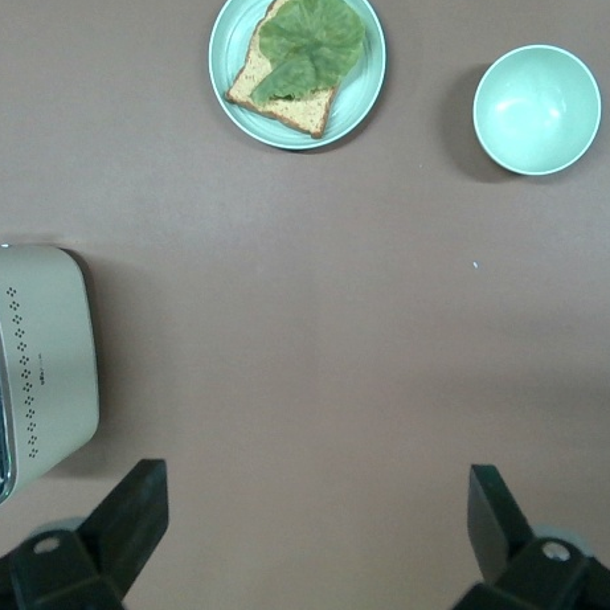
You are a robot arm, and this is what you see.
[request] how far forward must the claw go to be level with the toaster at <9, 372>
Give it in inches.
[reply] 12.0 in along the approach axis.
[request] left or right for the toaster at <9, 372>
[reply] Hmm, left.
